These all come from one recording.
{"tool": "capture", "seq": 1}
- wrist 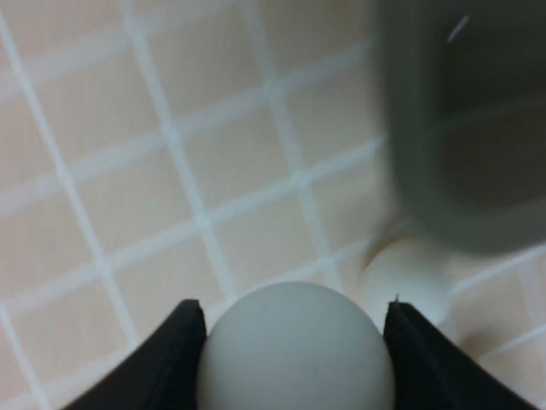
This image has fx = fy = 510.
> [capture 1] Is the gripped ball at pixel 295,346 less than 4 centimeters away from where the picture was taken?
no
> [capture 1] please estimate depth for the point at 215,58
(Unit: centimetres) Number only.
20.8
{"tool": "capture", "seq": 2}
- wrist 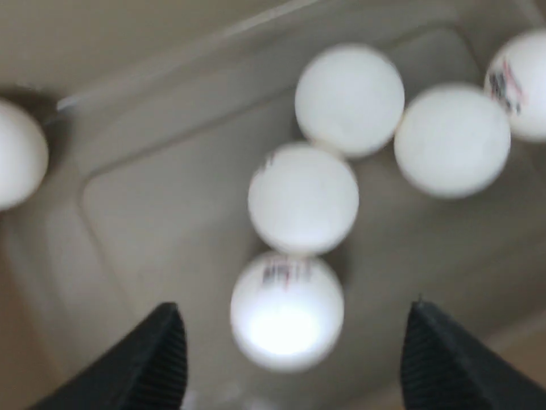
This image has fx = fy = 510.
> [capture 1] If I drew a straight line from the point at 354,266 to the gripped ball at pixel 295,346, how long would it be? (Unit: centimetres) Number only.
15.1
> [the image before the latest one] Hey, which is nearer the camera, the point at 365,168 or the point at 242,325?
point at 242,325
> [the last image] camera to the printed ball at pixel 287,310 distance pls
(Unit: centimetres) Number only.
17.0
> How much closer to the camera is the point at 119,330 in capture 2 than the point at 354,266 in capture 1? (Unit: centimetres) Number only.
3.4
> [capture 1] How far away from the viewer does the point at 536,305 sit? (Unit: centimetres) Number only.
25.2
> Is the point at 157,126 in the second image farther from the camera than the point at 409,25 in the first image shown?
yes
